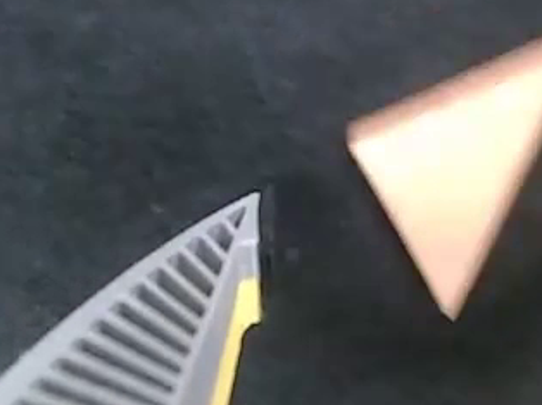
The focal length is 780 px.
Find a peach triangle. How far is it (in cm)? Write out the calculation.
Location: (465, 159)
Opposite edges: (375, 112), (521, 183)
Size in pixels = √((521 − 375)² + (183 − 112)²) = 162 px
Actual size ≈ 2.6 cm
Distance = focal length × actual size ÷ size in pixels = 780 × 2.6 ÷ 162 = 12.5 cm
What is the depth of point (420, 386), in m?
0.15
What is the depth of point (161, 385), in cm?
8.8
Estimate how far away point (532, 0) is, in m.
0.12
